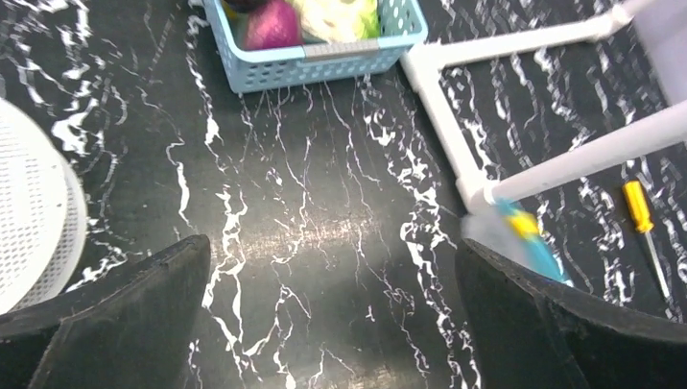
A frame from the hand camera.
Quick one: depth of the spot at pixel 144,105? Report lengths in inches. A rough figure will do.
I'd say 16 in.
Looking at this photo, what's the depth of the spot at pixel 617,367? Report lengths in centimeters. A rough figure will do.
Depth: 6 cm.
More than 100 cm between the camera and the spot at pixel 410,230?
Nope.
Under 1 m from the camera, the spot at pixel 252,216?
Yep.
